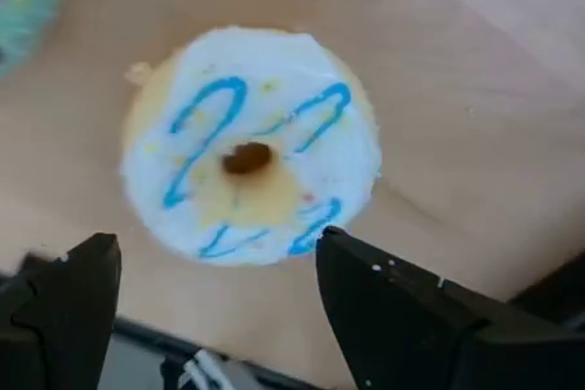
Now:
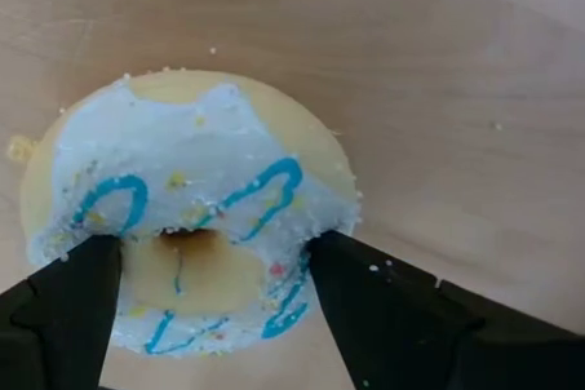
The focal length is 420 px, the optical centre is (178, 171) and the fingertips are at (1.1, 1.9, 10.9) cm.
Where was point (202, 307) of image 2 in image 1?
[251, 219]
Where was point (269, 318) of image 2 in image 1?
[295, 238]
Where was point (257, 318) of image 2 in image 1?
[288, 235]
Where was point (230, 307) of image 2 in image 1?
[272, 221]
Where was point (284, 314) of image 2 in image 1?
[310, 236]
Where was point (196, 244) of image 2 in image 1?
[253, 170]
